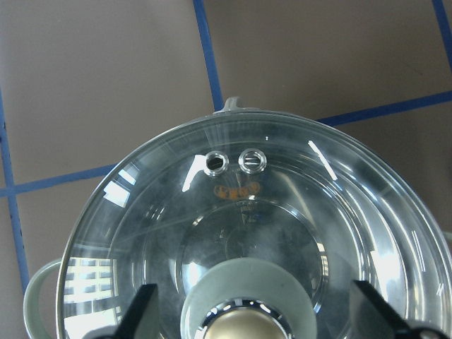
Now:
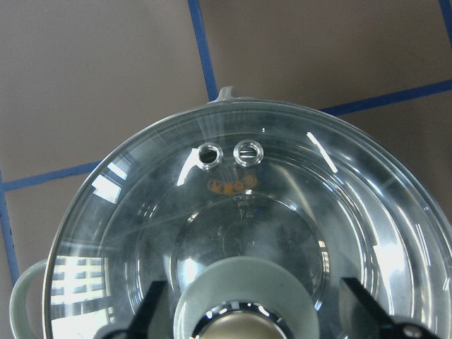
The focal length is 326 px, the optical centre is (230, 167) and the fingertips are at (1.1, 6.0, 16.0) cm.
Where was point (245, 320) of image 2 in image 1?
[248, 315]
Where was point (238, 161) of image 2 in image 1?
[242, 168]
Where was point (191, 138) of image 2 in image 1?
[198, 146]
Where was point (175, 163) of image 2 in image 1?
[184, 169]
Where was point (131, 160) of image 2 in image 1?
[141, 167]
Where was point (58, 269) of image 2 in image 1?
[70, 269]
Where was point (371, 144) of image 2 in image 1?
[368, 154]
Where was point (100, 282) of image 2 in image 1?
[109, 283]
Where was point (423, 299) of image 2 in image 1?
[416, 301]
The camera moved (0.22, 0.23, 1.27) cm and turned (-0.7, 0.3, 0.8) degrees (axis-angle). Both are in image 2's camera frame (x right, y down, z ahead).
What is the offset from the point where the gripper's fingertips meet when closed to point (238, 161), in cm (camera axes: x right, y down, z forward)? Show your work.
Same point in image 1: (242, 168)
Lens distortion: small
Without the rotation = (242, 168) rotated by (0.7, -0.3, -0.8) degrees = (240, 164)
Shift in y = 164 − 161 = 3 px, too small to triangulate
Estimated depth ≈ 21.9 cm
Right of the camera = (x − centre x) × depth ÷ focal length = (238 − 230) × 21.9 ÷ 326 = 0.5 cm
Down from the camera = (y − centre y) × depth ÷ focal length = (161 − 167) × 21.9 ÷ 326 = -0.4 cm
Offset = (right, down, depth) − fingertips = (0.5, -0.4, 21.9) − (1.1, 6.0, 16.0) = (-0.6, -6.4, 5.9) cm
If I closed now, would that point be between the fingertips? no
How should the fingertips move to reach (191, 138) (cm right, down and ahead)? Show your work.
Same point in image 1: (198, 146)
Lens distortion: small
Without the rotation = (198, 146) rotated by (0.7, -0.3, -0.8) degrees = (196, 142)
Shift in x = 196 − 191 = 5 px, too small to triangulate
Estimated depth ≈ 20.4 cm
Right of the camera = (x − centre x) × depth ÷ focal length = (191 − 230) × 20.4 ÷ 326 = -2.4 cm
Down from the camera = (y − centre y) × depth ÷ focal length = (138 − 167) × 20.4 ÷ 326 = -1.8 cm
Offset = (right, down, depth) − fingertips = (-2.4, -1.8, 20.4) − (1.1, 6.0, 16.0) = (-3.5, -7.8, 4.4) cm
If I closed now, would that point be between the fingertips? no
